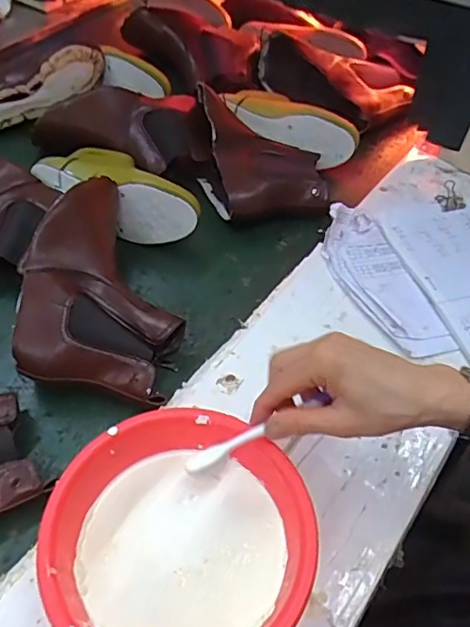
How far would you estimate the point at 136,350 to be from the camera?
1.776 feet

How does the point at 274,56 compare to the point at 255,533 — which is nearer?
the point at 255,533

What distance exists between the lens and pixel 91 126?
80.7 centimetres

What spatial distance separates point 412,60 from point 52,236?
0.725 m

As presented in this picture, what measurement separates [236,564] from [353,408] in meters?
0.149

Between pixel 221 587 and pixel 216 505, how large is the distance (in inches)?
2.43

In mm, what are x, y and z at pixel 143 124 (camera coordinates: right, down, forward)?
(-136, -282, 806)

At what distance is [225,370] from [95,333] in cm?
13.6

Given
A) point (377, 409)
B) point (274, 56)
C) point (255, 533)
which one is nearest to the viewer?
point (377, 409)

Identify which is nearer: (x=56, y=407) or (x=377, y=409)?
(x=377, y=409)

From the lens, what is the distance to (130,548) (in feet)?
1.345

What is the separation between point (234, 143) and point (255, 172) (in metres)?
0.061

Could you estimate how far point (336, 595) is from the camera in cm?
42.1

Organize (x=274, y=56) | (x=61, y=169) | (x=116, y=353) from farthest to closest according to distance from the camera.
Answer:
(x=274, y=56)
(x=61, y=169)
(x=116, y=353)

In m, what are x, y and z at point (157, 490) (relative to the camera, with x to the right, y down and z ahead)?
(-0.063, 0.146, 0.437)

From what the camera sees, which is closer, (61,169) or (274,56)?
(61,169)

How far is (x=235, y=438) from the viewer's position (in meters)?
0.435

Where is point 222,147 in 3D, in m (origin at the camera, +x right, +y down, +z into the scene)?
(-0.017, -0.224, 0.727)

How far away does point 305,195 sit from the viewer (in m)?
0.728

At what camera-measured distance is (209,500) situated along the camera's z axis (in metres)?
0.434

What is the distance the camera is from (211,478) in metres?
0.440

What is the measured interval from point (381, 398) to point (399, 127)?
2.197ft

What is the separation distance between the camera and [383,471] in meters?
0.491
